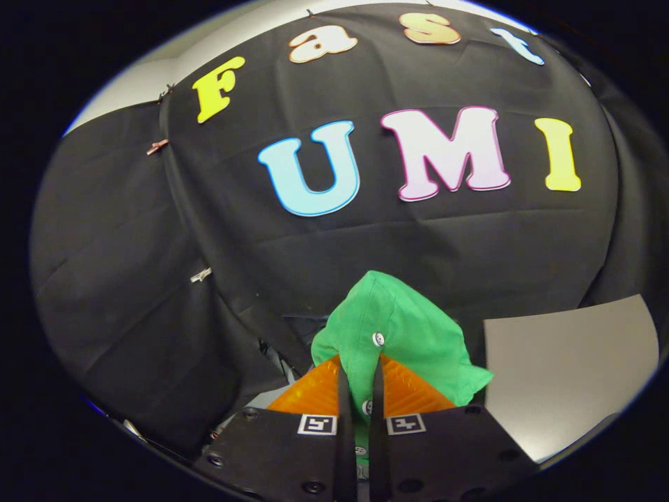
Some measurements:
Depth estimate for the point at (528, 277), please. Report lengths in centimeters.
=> Approx. 62.1 cm
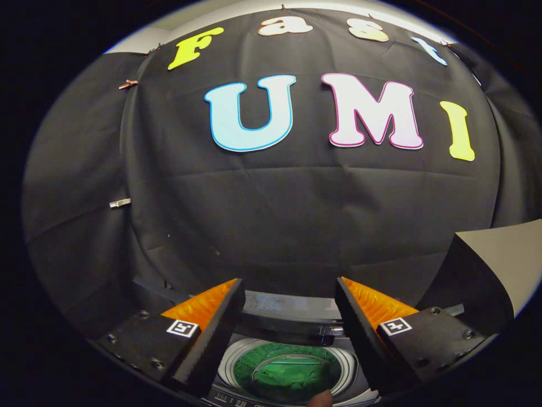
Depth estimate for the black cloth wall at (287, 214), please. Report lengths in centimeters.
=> Approx. 60.9 cm
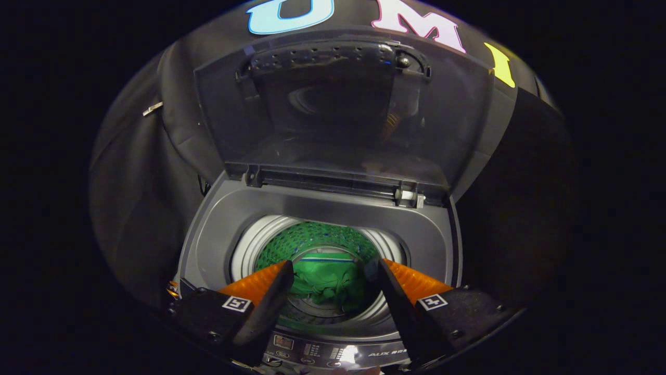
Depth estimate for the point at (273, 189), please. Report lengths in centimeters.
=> Approx. 22.9 cm
